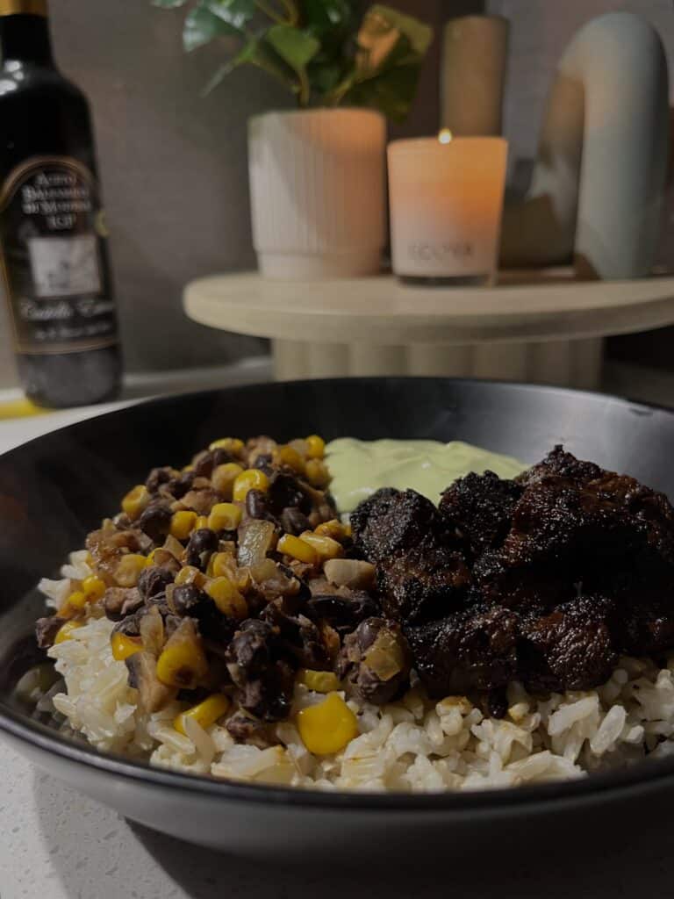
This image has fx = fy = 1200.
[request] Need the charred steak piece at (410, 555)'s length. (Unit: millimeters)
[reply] 32 millimetres
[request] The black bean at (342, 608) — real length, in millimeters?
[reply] 17 millimetres
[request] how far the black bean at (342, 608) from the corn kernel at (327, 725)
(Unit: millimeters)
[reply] 31 millimetres
